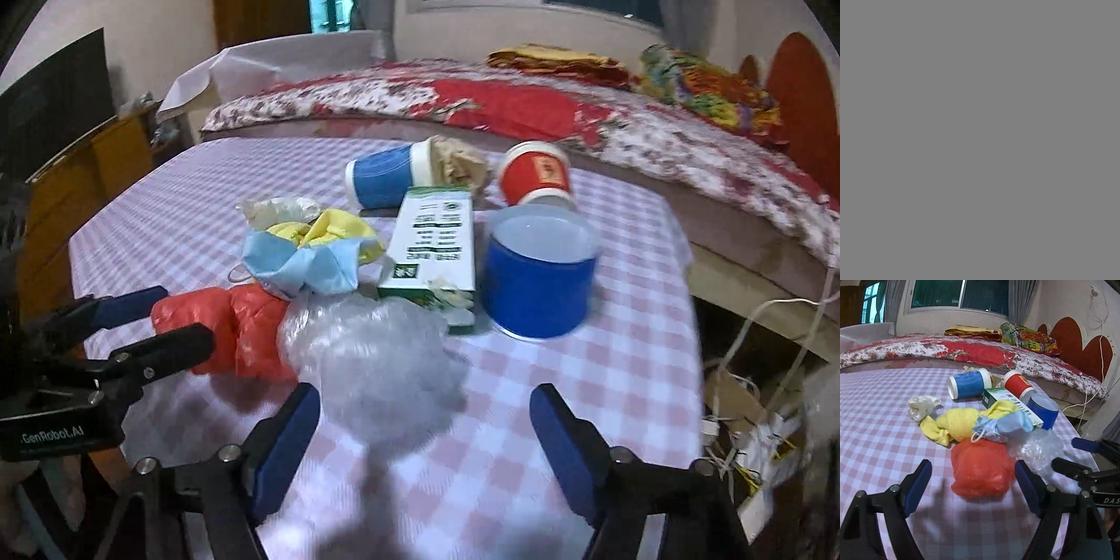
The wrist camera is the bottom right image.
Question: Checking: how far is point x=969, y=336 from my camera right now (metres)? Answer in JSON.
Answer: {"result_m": 0.973}

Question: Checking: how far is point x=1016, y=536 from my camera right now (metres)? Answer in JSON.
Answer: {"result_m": 0.100}

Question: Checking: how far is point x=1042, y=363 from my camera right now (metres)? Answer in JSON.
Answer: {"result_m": 0.553}

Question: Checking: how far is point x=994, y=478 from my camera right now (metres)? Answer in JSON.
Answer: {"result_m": 0.096}

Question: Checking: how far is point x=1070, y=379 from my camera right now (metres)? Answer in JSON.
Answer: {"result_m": 0.557}

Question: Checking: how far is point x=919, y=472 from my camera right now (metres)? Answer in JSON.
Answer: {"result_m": 0.086}

